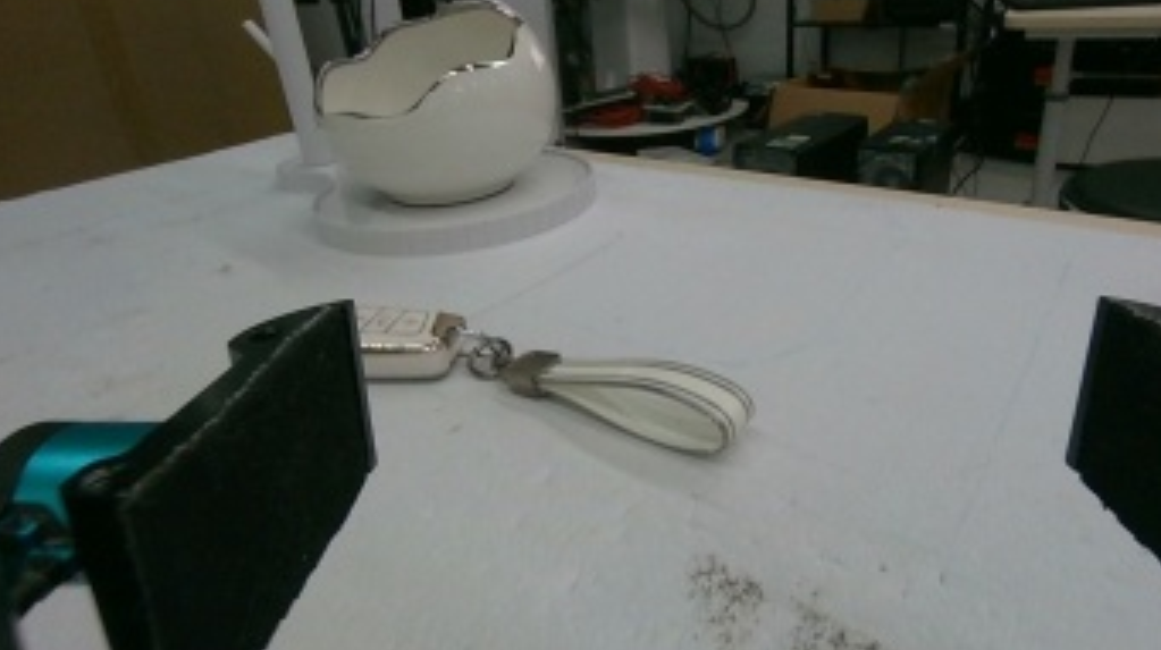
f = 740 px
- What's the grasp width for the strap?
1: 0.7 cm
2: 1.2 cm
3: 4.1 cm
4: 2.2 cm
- 4
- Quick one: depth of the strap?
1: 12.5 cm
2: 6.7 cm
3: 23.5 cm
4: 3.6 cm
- 3
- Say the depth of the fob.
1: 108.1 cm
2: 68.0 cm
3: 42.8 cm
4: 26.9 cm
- 4
